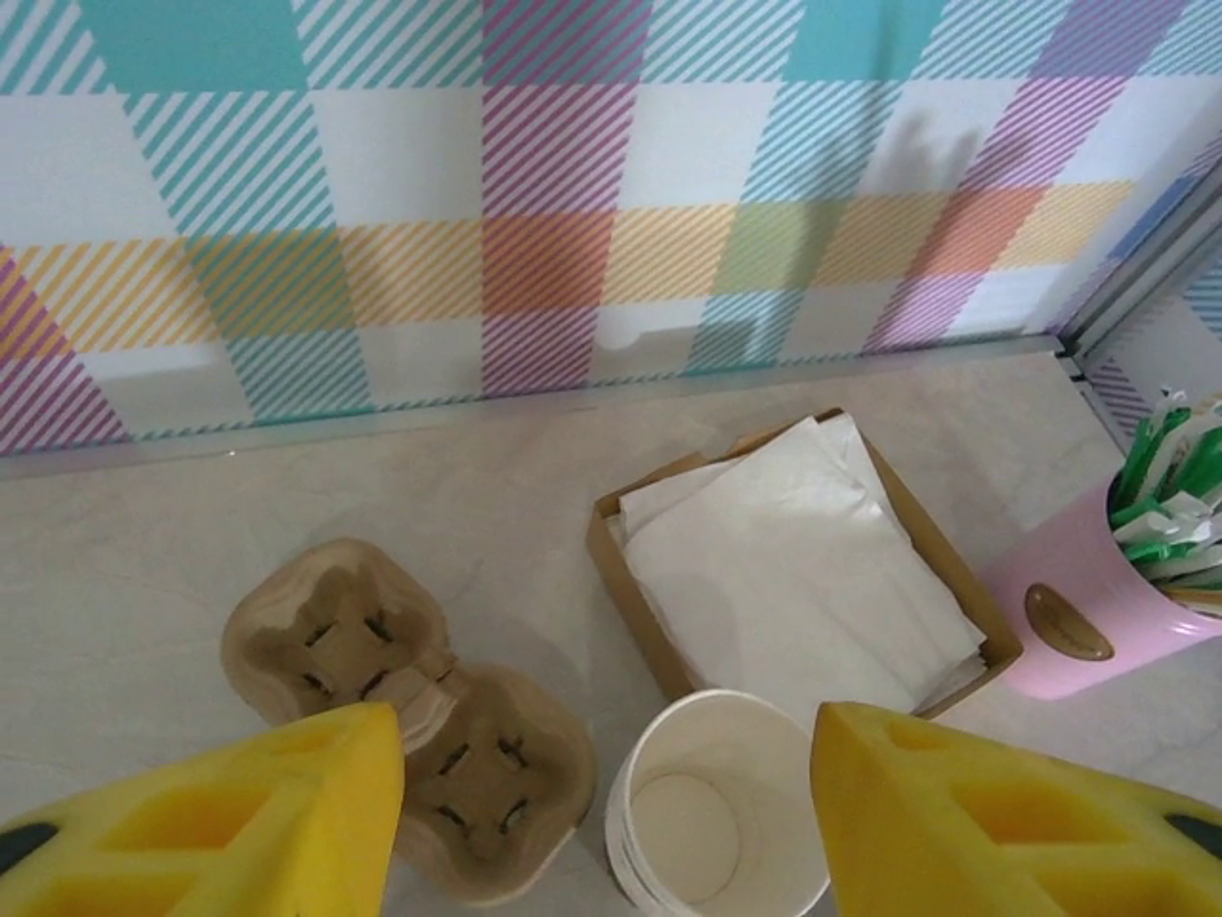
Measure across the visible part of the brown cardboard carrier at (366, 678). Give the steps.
Actual size ≈ 21.5 cm
Endpoints: (260, 586), (559, 848)
Size in pixels = √((559 − 260)² + (848 − 586)²) = 398 px
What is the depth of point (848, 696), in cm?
47.2
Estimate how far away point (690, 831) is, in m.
0.385
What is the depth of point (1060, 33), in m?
0.458
